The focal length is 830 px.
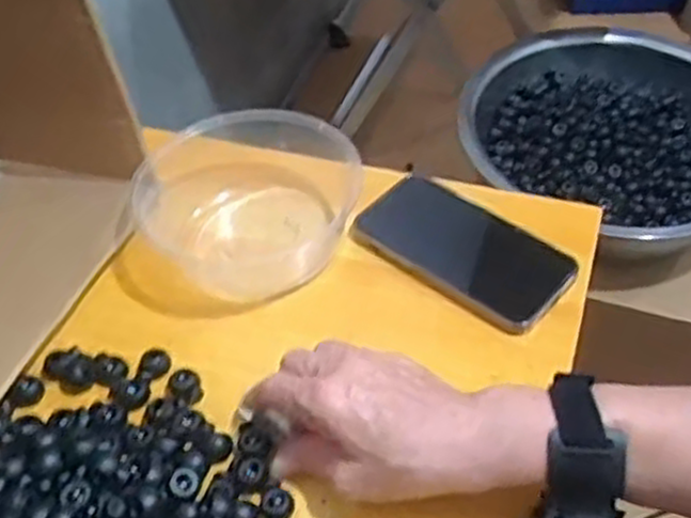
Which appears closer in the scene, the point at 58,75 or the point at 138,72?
the point at 58,75

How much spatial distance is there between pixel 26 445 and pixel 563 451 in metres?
0.287

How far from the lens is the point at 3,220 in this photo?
59.7 cm

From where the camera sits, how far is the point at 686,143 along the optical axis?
86.8 cm

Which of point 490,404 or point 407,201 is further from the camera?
point 407,201

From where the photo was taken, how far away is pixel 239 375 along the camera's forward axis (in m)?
0.506

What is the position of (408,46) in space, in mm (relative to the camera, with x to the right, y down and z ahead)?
(97, -324, 1253)

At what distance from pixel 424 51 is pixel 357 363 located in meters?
0.919

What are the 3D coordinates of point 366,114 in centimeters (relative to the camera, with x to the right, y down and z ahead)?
(3.7, -23.6, 135.6)

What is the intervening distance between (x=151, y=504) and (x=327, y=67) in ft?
4.341

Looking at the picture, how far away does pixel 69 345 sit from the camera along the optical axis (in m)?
0.531

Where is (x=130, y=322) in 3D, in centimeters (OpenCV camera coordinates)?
(-13.3, 4.0, 54.6)

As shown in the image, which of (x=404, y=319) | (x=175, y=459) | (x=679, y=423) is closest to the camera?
(x=679, y=423)

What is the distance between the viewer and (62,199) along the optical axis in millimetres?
601

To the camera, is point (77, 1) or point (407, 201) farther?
point (407, 201)

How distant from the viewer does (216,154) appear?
25.31 inches

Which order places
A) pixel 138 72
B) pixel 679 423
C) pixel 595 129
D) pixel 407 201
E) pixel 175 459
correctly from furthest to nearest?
pixel 138 72 → pixel 595 129 → pixel 407 201 → pixel 175 459 → pixel 679 423

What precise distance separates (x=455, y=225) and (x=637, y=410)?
222 mm

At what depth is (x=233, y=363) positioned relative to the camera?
51.5 centimetres

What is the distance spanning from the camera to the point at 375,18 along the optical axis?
1.583 metres

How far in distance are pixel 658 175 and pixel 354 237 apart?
415 millimetres

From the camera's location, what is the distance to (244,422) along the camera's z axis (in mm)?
478

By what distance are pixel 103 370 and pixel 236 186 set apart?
171mm
